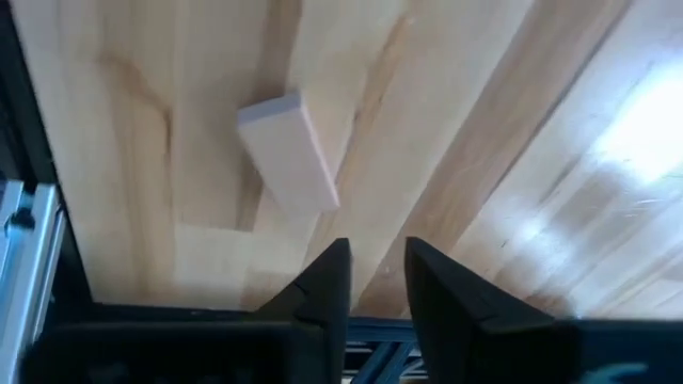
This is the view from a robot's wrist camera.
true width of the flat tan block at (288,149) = 3.6 centimeters
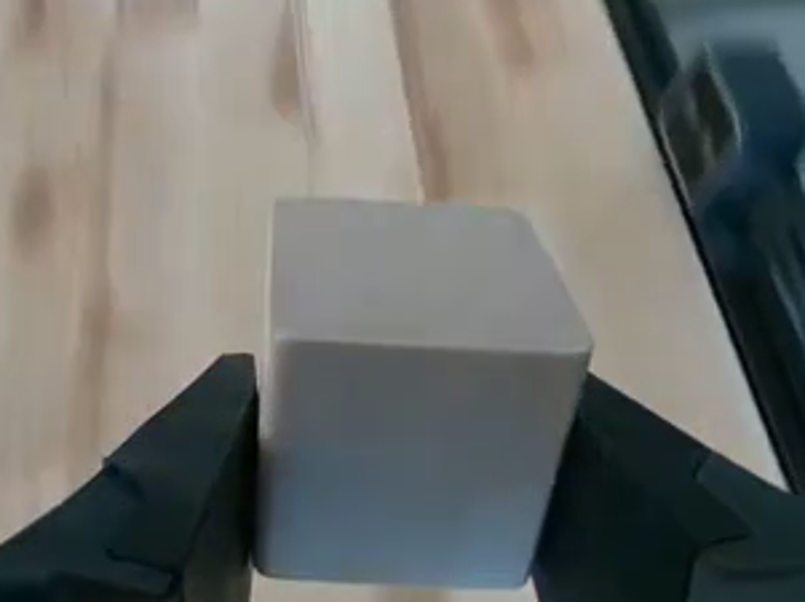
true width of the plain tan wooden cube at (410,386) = 2.9 centimeters
